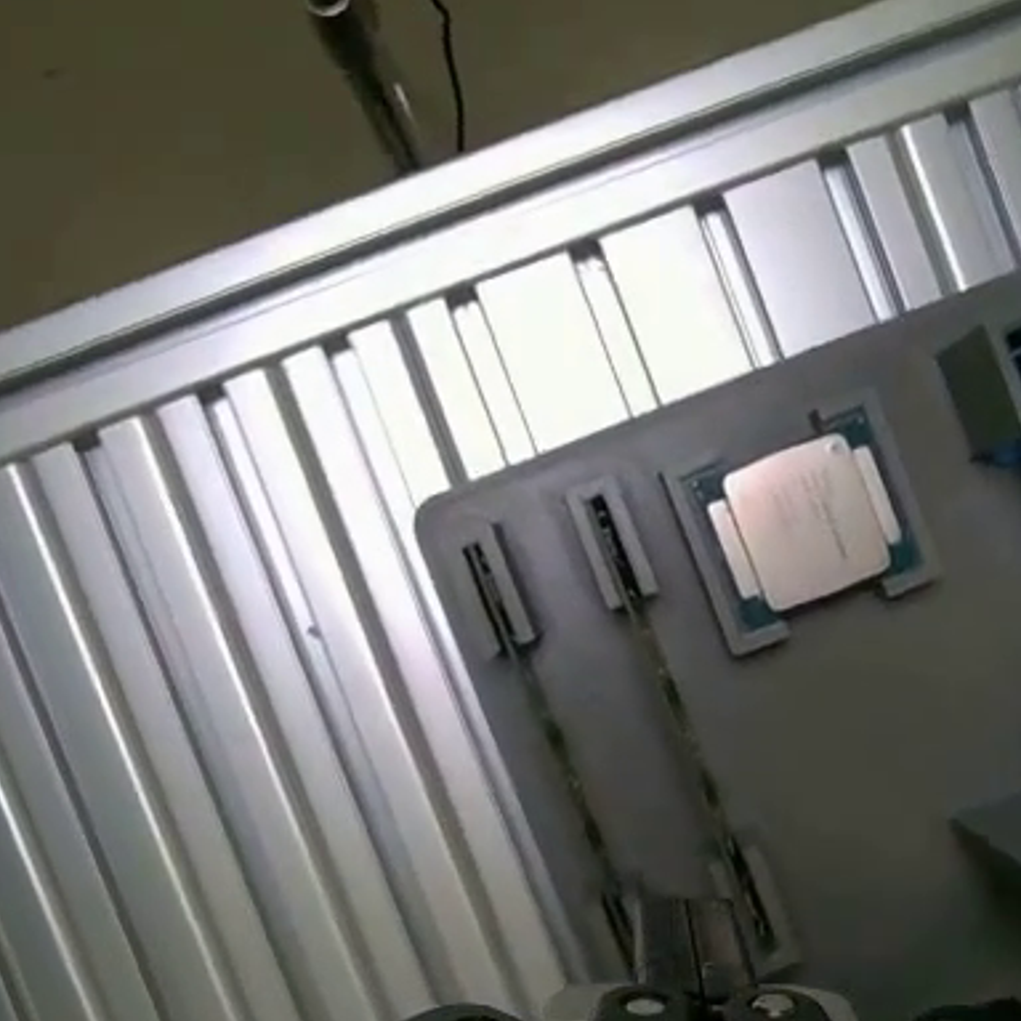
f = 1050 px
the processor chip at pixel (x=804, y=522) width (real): 5 centimeters.
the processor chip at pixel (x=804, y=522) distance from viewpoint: 29 centimeters.
